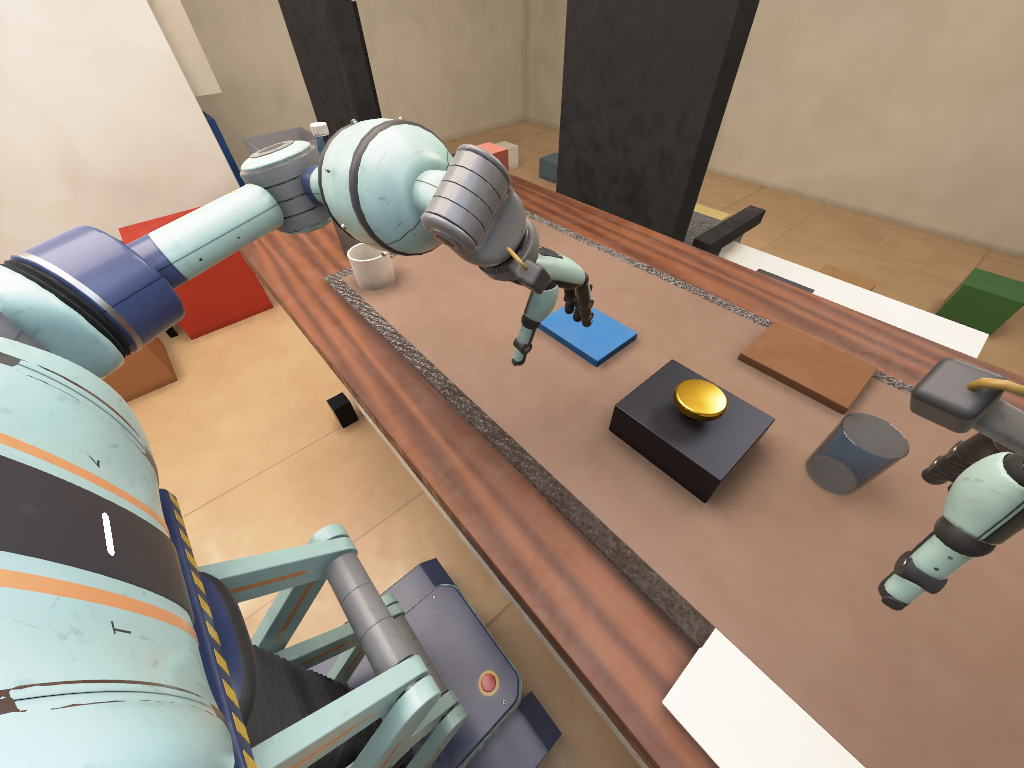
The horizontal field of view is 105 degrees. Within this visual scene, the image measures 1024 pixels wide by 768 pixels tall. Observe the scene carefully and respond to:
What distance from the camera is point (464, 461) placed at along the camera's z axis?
24.00 inches

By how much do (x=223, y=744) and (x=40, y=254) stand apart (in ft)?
1.32

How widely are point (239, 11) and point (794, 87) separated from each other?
13.133ft

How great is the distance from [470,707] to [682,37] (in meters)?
1.61

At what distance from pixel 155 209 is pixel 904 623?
3440 mm

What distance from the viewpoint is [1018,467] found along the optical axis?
0.627 feet

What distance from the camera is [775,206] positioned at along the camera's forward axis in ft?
9.81

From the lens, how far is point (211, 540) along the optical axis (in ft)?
4.31

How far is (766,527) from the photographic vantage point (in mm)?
515

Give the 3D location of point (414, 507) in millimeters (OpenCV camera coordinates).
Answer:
(-342, 434, 1380)

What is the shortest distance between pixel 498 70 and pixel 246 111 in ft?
8.49

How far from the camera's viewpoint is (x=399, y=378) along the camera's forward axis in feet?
2.42

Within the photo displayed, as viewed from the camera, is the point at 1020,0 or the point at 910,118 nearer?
the point at 1020,0

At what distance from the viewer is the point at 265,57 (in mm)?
3010

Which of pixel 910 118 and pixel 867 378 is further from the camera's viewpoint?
pixel 910 118

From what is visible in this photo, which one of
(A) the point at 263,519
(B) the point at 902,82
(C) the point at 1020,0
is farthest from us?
(B) the point at 902,82

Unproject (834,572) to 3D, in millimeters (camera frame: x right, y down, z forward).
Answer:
(391, 228, 476)

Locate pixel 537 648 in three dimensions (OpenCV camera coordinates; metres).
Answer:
(0.071, 0.732, 1.087)

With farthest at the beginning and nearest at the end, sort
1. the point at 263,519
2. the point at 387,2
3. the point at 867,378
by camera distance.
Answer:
1. the point at 387,2
2. the point at 263,519
3. the point at 867,378

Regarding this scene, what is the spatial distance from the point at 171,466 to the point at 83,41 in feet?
6.86

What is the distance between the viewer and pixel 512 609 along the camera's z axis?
1155mm

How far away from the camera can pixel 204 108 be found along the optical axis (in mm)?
2942

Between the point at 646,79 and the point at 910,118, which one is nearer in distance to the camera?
the point at 646,79
